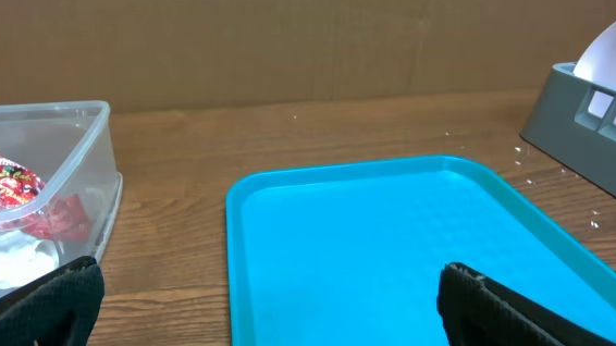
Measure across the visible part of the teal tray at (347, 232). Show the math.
True size ≈ 30.4 cm
Edges: (228, 252), (585, 248)
Apparent size = √((585 − 228)² + (252 − 248)²) = 357 px
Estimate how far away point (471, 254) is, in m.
0.314
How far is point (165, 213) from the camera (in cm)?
37.2
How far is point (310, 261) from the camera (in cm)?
31.0
